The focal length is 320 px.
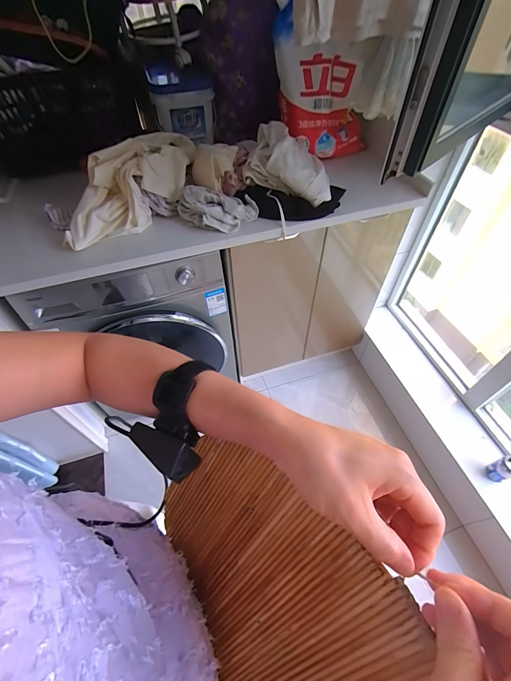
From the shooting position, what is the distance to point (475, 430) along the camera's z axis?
122.2 cm

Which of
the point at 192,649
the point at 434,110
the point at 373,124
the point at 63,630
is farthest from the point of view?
the point at 373,124

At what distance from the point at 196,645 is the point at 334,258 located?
5.466 ft

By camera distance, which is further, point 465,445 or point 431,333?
point 431,333

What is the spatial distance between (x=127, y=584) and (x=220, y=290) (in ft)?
2.69

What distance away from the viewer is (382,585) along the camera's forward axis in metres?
0.23

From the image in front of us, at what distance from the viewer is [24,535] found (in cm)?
20.3

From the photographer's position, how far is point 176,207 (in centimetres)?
86.5

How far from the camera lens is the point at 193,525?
16.52 inches

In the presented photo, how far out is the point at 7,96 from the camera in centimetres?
81.4

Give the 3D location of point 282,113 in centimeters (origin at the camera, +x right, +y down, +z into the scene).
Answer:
(8.4, -71.9, 99.5)

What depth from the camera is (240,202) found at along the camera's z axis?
85.3cm

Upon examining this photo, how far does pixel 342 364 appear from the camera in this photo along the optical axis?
1660mm

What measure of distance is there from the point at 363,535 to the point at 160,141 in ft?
3.37

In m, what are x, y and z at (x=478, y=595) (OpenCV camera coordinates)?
(0.136, 0.156, 0.193)

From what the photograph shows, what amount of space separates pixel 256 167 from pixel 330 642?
956 millimetres

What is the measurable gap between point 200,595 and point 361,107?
103.3cm

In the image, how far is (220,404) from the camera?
264mm

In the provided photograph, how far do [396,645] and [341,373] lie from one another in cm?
149.9

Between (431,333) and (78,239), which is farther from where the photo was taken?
(431,333)

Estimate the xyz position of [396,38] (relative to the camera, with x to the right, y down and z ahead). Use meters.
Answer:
(0.287, -0.617, 0.643)

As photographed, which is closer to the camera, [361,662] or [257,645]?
[361,662]

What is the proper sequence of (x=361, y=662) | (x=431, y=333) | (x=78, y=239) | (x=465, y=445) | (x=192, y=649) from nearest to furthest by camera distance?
(x=361, y=662) → (x=192, y=649) → (x=78, y=239) → (x=465, y=445) → (x=431, y=333)
